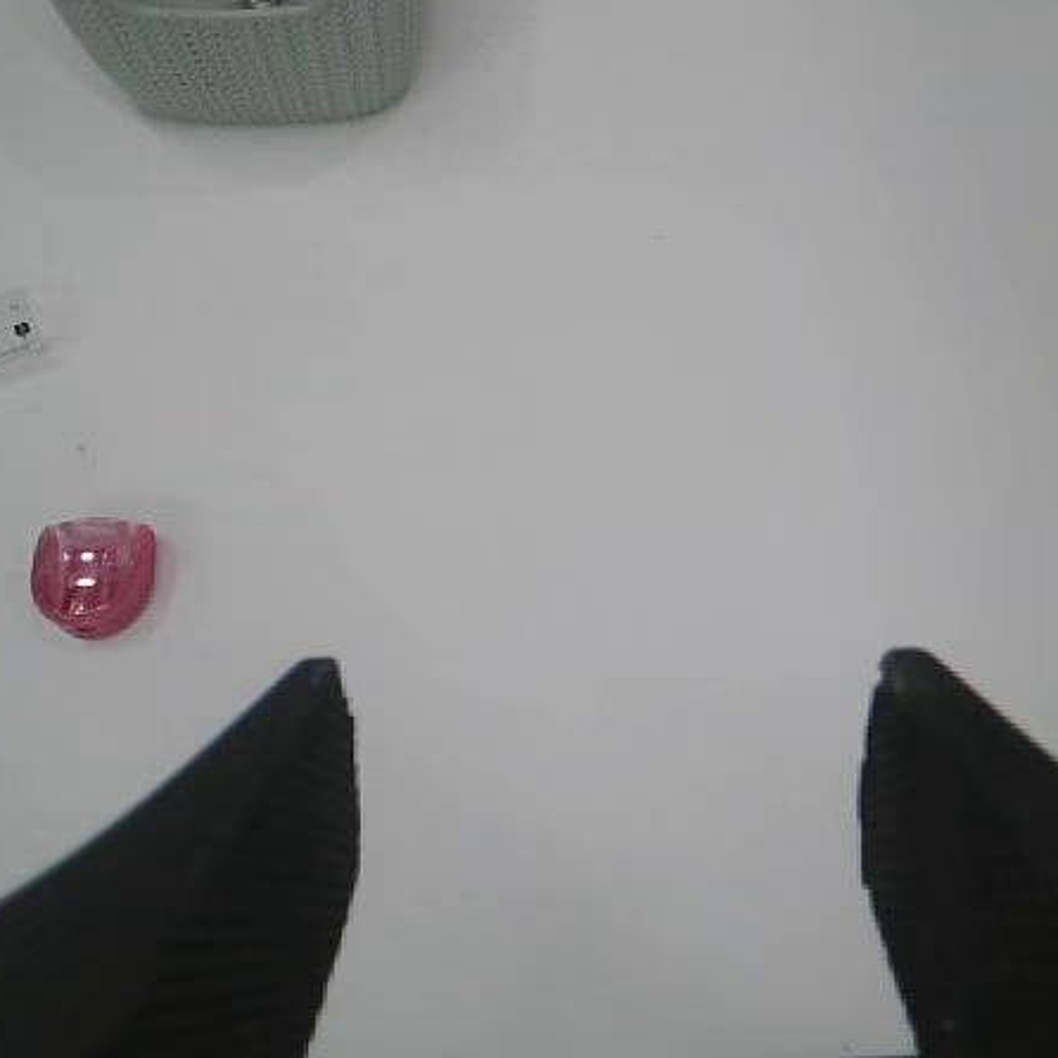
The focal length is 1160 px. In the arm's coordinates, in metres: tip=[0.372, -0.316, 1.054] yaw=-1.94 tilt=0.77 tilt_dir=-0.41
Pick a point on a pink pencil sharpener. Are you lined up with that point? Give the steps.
Pink pencil sharpener: at (93, 577)
Where the gripper would land, going straight down: (550, 805)
Error right in the image ≈ -0.155 m
Error up in the image ≈ 0.075 m
Image right, in the arm's axes = (cos(yaw), sin(yaw)) = (cos(-1.94), sin(-1.94)) = (-0.361, -0.933)
Image up, in the arm's axes = (-sin(yaw), cos(yaw)) = (0.933, -0.361)
Move = error right × image right + error up × image up = -0.155 × (-0.361, -0.933) + 0.075 × (0.933, -0.361) = (0.126, 0.118) m
New position = tip + move = (0.372, -0.316) + (0.126, 0.118) = (0.498, -0.198) m
Length of the move = √(0.126² + 0.118²) = 0.173 m
Lined up (within 0.02 m)? 0.173 ≥ 0.02, so no
